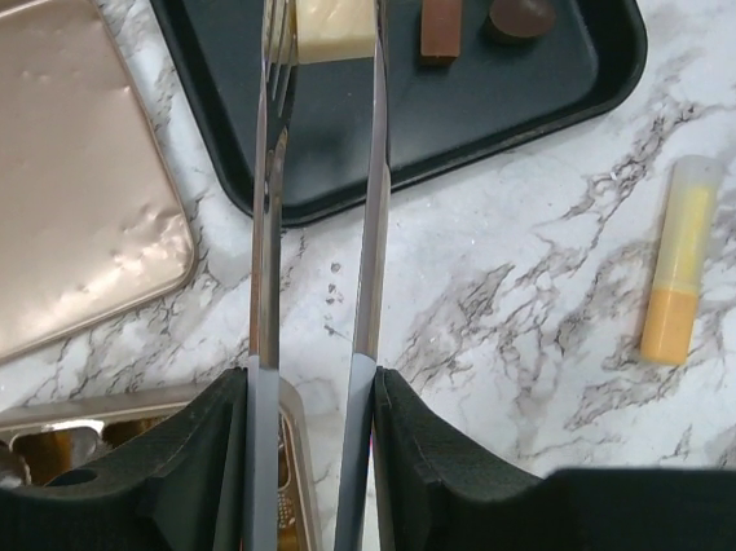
### The yellow tube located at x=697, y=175 vs the gold tin located at x=53, y=226, closer to tool tip?
A. the gold tin B. the yellow tube
A.

### Fingertips: closer than 20 inches to the chocolate located at x=444, y=20?
A. No B. Yes
B.

